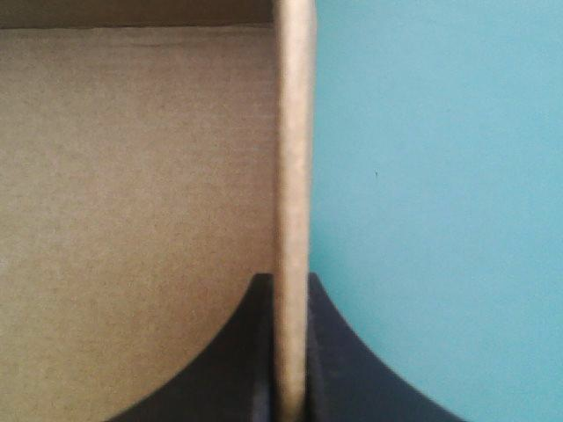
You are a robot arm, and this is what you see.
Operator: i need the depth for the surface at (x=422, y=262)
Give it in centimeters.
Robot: 36.2 centimeters
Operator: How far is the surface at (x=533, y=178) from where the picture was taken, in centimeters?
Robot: 36.9 centimeters
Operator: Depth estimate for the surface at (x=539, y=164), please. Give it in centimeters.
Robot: 37.1 centimeters
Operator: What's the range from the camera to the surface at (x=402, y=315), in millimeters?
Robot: 353 millimeters
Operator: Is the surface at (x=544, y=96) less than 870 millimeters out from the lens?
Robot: yes
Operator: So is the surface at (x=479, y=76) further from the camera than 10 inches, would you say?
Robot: yes
